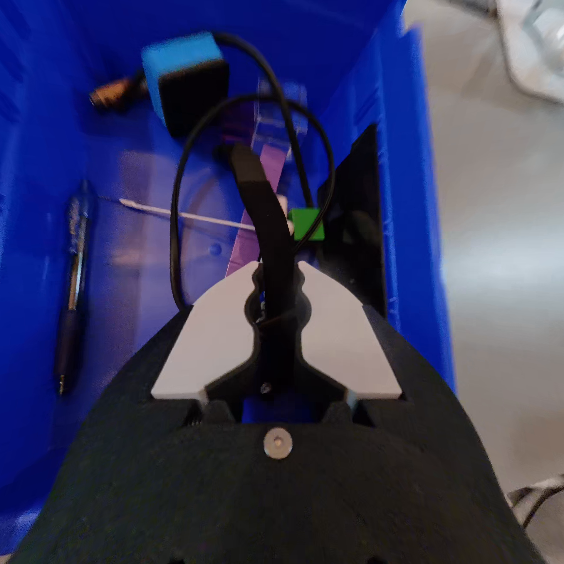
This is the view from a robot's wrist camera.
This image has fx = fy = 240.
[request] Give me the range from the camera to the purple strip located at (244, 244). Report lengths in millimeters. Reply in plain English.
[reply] Estimated at 175 mm.
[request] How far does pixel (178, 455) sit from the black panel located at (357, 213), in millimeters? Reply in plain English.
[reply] My estimate is 160 mm.
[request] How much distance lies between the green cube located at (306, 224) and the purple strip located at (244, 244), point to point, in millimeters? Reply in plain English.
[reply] Looks like 51 mm.
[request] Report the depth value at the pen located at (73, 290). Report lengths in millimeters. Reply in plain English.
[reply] About 149 mm from the camera.
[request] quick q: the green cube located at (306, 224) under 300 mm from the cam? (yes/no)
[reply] Yes
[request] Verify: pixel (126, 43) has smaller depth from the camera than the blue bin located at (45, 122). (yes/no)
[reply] No
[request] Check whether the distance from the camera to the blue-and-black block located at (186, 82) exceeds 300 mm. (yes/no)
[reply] No
